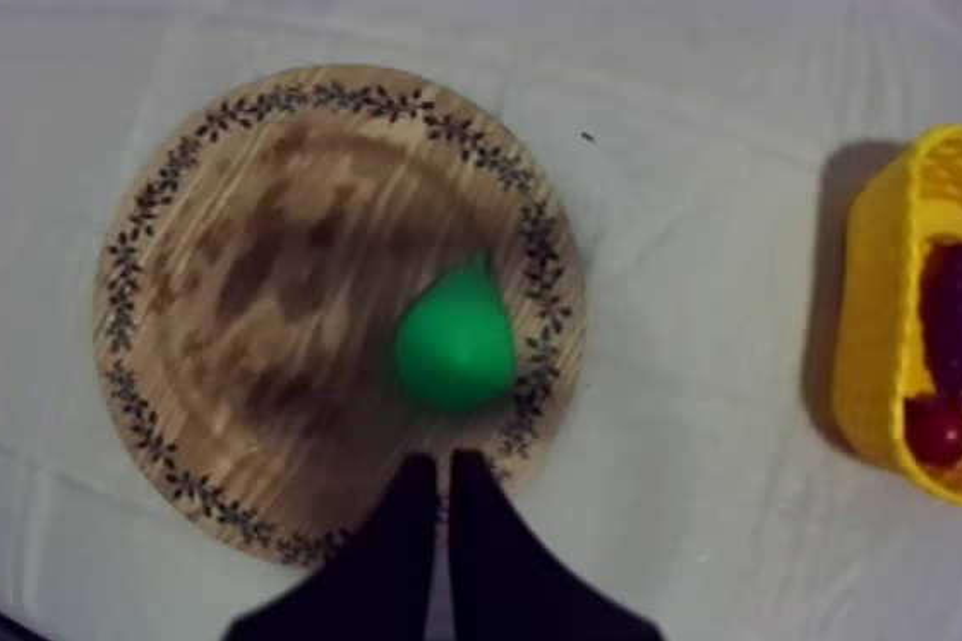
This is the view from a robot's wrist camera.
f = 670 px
Say the depth of the pear.
a) 32.8 cm
b) 69.4 cm
a)
How wide does the pear measure?
a) 3.0 cm
b) 6.2 cm
c) 1.4 cm
d) 0.7 cm
b)
Kindly provide the distance between the basket at (865, 369) and the board at (242, 257).
a) 23.5 cm
b) 36.9 cm
c) 57.9 cm
b)
How far is the basket from where the picture was taken?
a) 32.5 cm
b) 49.9 cm
c) 76.6 cm
a)
